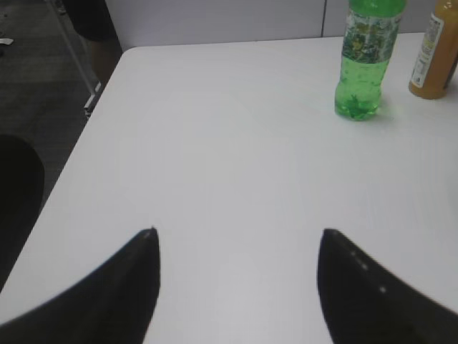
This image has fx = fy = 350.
> Operator check: the bottle at pixel x=373, y=19 left or right of TCP?
Right.
> Which direction along the image's vertical axis must the gripper shift to point at the bottle at pixel x=373, y=19?
Up.
> How far ahead of the fingertips is the bottle at pixel x=373, y=19, measured along the gripper's pointing direction? In m, please.
~0.294 m.
